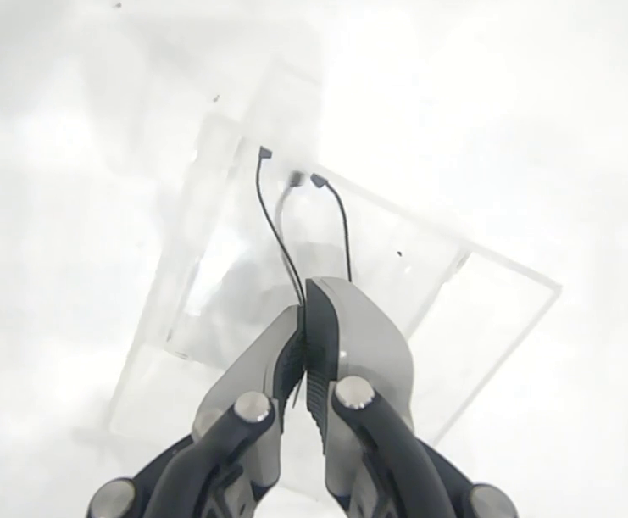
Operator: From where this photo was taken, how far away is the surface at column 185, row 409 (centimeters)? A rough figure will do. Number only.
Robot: 15
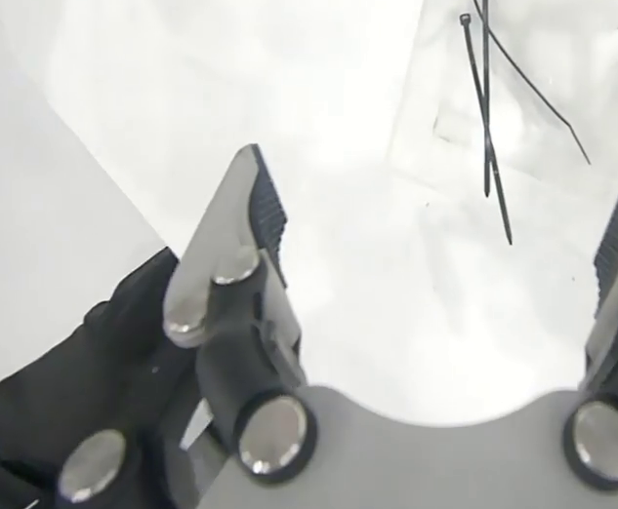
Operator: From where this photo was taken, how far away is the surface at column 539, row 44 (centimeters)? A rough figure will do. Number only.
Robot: 14
